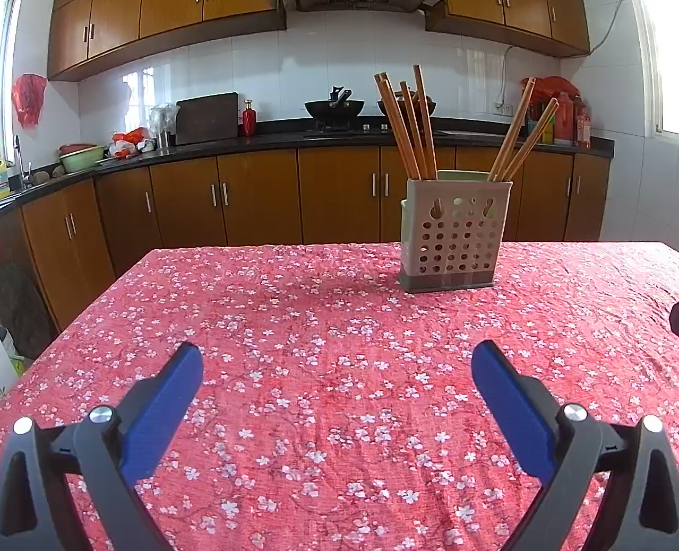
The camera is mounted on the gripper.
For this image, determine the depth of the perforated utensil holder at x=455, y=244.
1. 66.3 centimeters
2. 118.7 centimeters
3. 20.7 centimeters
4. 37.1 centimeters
4
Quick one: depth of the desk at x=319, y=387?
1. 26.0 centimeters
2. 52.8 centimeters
1
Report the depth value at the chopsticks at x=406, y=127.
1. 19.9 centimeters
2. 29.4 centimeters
2
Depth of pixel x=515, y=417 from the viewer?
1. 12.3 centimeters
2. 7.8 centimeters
2
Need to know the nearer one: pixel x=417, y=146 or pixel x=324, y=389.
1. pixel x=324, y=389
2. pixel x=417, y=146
1
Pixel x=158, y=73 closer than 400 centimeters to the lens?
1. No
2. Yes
2
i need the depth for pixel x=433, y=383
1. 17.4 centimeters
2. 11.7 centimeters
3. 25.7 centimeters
3
